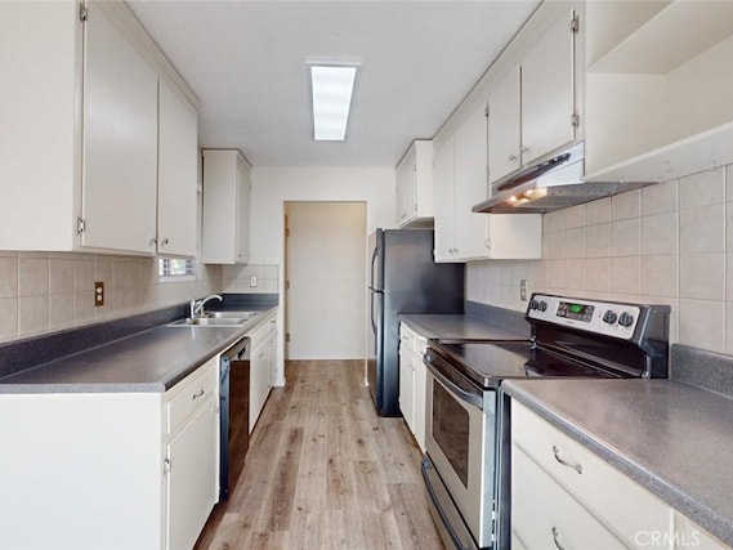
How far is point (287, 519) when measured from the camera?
205cm

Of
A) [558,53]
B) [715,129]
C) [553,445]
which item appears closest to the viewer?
[715,129]

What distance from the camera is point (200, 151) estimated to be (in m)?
3.57

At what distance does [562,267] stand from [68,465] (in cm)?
218

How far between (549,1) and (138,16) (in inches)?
65.7

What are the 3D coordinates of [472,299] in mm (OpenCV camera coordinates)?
(842, 196, 3251)

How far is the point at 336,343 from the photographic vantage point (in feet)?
18.2

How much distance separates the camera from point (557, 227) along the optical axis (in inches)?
81.6

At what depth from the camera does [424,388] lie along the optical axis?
8.33 ft

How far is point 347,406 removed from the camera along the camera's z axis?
12.2 ft

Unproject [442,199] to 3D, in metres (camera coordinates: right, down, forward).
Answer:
(0.56, -0.56, 3.01)

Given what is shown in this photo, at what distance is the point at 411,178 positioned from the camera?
3.51 meters

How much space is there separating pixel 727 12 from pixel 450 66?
4.15 ft

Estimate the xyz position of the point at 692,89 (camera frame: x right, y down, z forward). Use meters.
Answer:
(1.04, -0.59, 1.31)

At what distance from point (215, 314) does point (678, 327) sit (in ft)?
10.4

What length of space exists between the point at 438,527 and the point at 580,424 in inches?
48.0

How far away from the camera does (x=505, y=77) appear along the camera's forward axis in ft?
6.52

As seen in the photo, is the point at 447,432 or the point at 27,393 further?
the point at 447,432

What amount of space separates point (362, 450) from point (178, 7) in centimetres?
271

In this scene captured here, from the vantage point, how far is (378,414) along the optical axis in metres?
3.52

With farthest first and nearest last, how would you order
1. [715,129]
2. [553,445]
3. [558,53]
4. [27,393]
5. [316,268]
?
[316,268] → [558,53] → [27,393] → [553,445] → [715,129]

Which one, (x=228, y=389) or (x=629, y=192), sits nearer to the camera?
(x=629, y=192)

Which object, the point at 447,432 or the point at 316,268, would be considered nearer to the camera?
the point at 447,432
